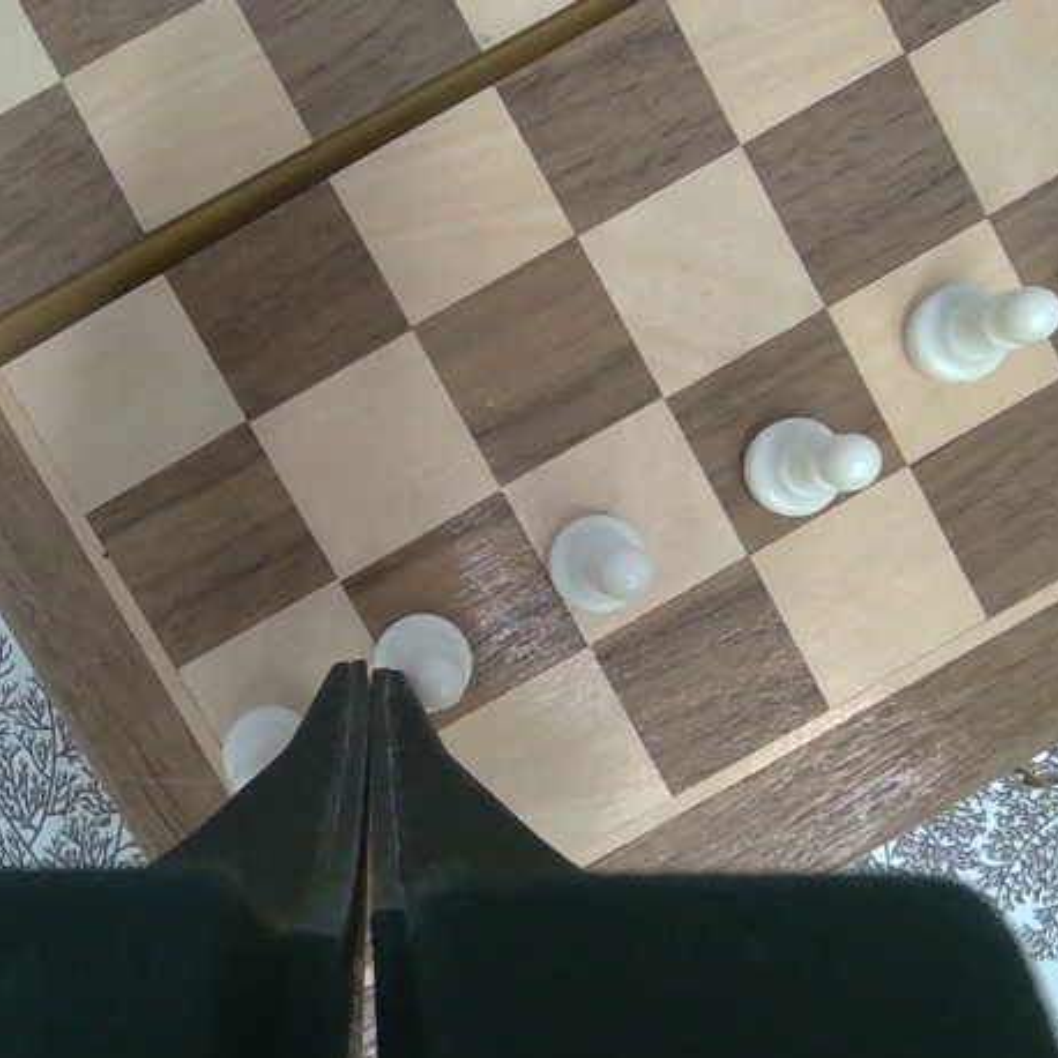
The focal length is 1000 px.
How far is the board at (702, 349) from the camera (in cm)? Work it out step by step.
True size ≈ 14.2 cm
Endpoints: (540, 61), (955, 798)
Size in pixels = √((955 − 540)² + (798 − 61)²) = 846 px
Depth = focal length × true size / size in pixels = 1000 × 14.2 / 846 = 16.8 cm
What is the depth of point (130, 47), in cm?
15.8
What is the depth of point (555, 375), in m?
0.162
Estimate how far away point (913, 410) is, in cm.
16.4
